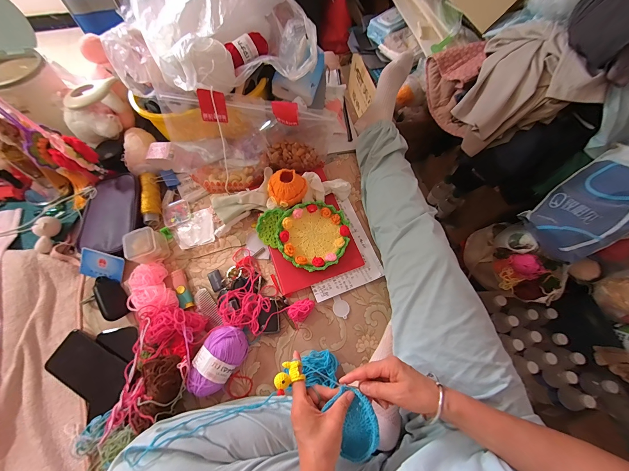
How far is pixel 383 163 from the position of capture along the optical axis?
1.975 feet

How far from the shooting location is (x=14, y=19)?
536 mm

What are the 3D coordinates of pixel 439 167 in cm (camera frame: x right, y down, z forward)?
(51.7, -27.9, 109.5)

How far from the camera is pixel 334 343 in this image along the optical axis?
0.507 m

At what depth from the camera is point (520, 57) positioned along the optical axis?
2.144ft

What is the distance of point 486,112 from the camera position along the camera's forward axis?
70.6 centimetres

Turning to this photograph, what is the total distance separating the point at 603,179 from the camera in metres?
0.658

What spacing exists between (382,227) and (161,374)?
45.9 centimetres

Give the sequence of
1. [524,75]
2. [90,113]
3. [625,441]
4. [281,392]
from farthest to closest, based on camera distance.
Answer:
1. [625,441]
2. [524,75]
3. [90,113]
4. [281,392]

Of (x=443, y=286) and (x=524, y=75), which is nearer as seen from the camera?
(x=443, y=286)

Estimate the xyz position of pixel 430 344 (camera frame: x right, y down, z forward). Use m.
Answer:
(0.182, 0.172, 0.417)

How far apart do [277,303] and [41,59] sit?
72.4 cm

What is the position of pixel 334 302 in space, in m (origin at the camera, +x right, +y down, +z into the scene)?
(0.039, 0.135, 0.533)

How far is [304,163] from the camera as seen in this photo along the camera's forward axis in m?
0.606

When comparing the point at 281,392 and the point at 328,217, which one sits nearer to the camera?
the point at 281,392

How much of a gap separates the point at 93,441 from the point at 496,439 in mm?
593

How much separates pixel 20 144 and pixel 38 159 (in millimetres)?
36

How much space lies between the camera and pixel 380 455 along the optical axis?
403 millimetres

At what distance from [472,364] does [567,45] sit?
756 mm

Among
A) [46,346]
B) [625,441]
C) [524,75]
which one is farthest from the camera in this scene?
[625,441]

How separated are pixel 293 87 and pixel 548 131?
658 mm

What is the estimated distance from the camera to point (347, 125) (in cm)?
69.7
